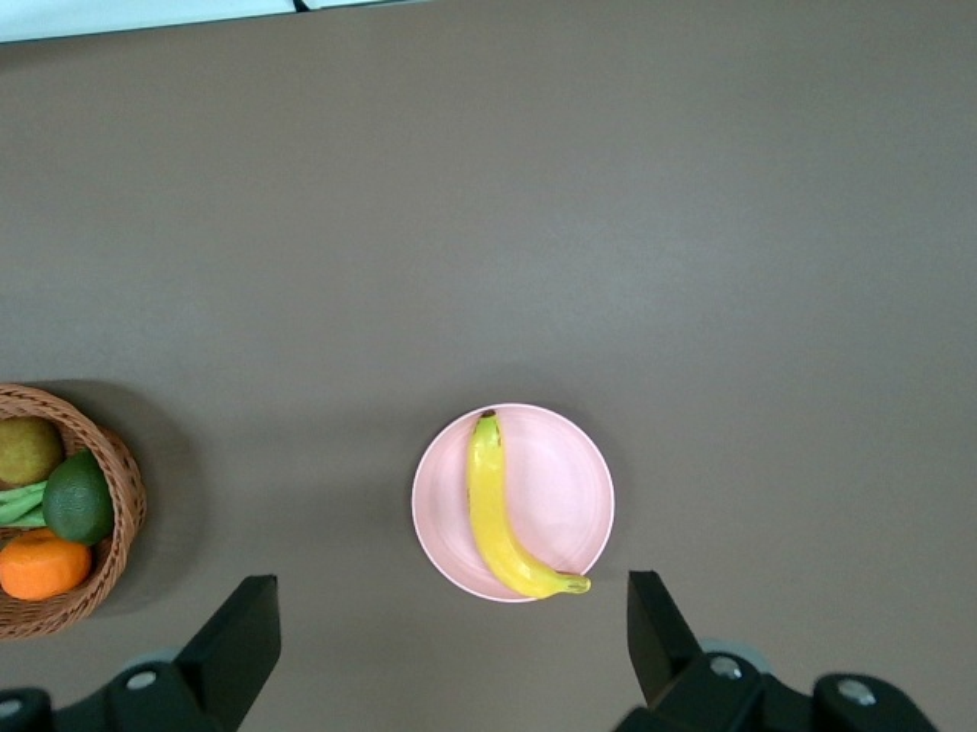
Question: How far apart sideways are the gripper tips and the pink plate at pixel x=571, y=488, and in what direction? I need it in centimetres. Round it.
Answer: Something like 9 cm right.

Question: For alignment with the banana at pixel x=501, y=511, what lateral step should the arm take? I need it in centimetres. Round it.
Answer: That's 2 cm right.

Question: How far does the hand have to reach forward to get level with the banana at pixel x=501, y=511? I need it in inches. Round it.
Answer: I'd say 15 in.

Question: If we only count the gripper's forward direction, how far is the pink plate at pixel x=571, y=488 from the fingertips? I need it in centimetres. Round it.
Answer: Roughly 42 cm.

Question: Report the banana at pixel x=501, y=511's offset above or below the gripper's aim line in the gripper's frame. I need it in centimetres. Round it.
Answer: It's 12 cm down in the gripper's frame.

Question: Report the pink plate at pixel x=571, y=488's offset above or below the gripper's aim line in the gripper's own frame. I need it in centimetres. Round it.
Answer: Shift 11 cm down.

